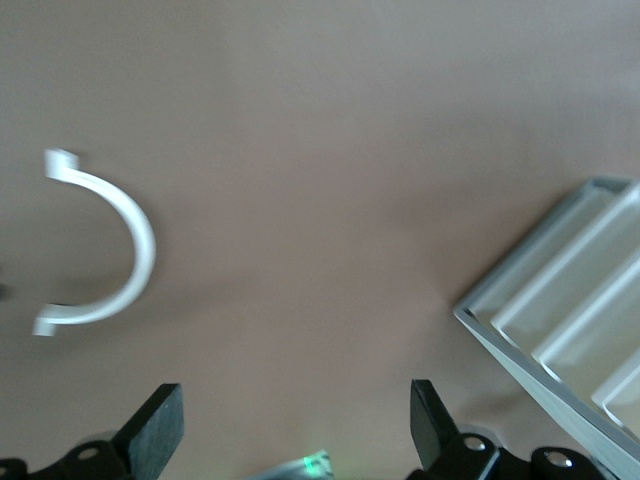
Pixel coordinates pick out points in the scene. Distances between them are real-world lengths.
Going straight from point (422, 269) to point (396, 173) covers 13.9cm.
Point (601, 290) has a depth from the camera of 40.8cm.
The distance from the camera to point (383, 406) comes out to 58.7cm.
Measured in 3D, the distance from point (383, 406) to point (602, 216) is 39.2cm.
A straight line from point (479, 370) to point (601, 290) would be 25.9cm long.
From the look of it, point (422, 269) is 52.2cm from the camera.
